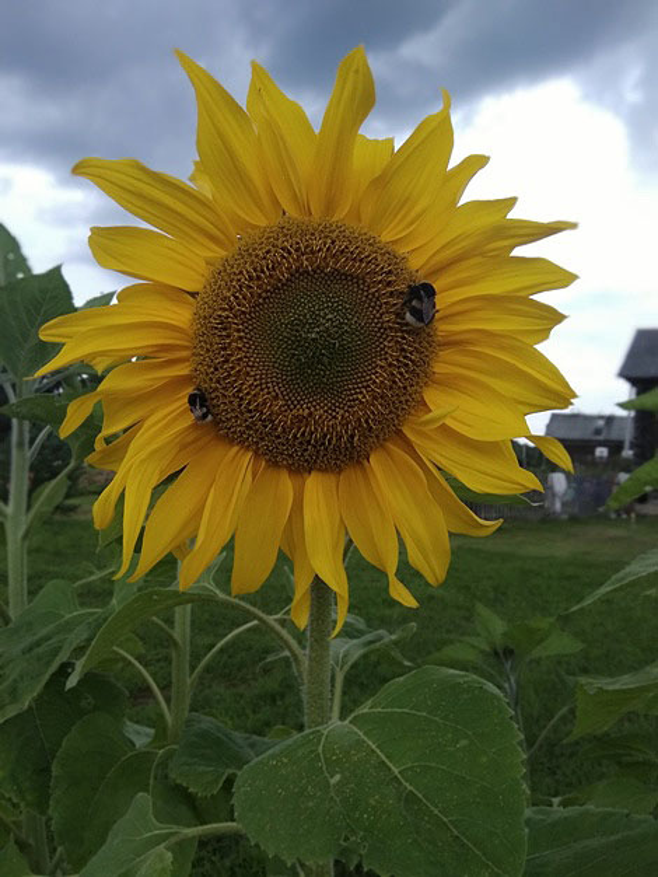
* **depth reading for the green stem seen at (318, 677):** 63cm
* **distance from the large green leaf seen at (398, 782) to the yellow petal seen at (230, 150):** 29cm
* **the brown flower center z-depth:** 62cm
* **dist the green stem seen at (318, 677) to the yellow flower seen at (311, 343):** 16cm
* **the yellow flower depth (from camera):** 62cm
* **the yellow petal seen at (230, 150) camera distance:** 61cm
